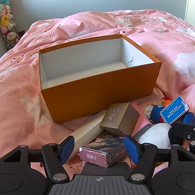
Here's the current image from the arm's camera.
Give me the depth of the bed near (178, 46).
=> 36.6 centimetres
I'm trying to figure out if the plush-toy column near (4, 17) or the spot at pixel (141, 163) is closer to the camera. Which?
=> The spot at pixel (141, 163)
Can you tell me whether the spot at pixel (12, 113) or the spot at pixel (22, 23) is closer to the camera?
=> The spot at pixel (12, 113)
Give me the depth of the spot at pixel (104, 99).
=> 31.9 centimetres
Is the spot at pixel (18, 30) or is the spot at pixel (137, 169) the farther one from the camera?
=> The spot at pixel (18, 30)
What depth does the camera see the spot at pixel (107, 160) at?
=> 17.3 centimetres
Can you estimate how far the plush-toy column near (4, 17) is from the spot at pixel (22, 23)?
=> 36.8 centimetres
